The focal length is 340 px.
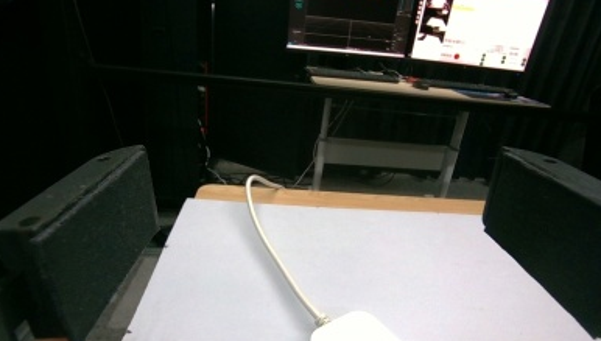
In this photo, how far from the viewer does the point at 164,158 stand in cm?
162.2

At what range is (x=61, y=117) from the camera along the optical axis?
121.3cm

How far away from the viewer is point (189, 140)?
1.617 m

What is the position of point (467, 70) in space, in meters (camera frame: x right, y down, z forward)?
(1.011, -0.602, 2.051)

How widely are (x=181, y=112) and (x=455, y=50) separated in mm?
1432

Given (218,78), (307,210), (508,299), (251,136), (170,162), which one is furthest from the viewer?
(251,136)

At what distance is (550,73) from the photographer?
2.258m

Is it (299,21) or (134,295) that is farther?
(299,21)

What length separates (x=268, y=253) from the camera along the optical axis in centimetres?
41.6

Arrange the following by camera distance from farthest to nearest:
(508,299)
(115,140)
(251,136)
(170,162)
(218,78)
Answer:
(251,136) → (170,162) → (115,140) → (218,78) → (508,299)

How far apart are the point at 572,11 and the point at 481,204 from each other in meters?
2.271

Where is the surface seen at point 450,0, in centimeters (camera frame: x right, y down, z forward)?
(75.3, -85.2, 170.1)

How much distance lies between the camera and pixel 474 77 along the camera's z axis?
2.080 metres

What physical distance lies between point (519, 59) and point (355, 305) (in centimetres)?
193.3

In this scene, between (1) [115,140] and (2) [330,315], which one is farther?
(1) [115,140]

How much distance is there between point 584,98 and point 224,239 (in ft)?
9.110

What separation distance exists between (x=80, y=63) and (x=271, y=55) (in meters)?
1.074

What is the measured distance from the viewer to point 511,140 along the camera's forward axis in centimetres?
247.1

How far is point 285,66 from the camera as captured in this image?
2.006m

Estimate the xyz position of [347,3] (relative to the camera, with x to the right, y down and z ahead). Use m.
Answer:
(0.235, -0.828, 1.684)

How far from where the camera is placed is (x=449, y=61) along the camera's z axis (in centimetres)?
180.9

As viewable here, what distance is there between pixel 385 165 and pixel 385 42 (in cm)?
66.4
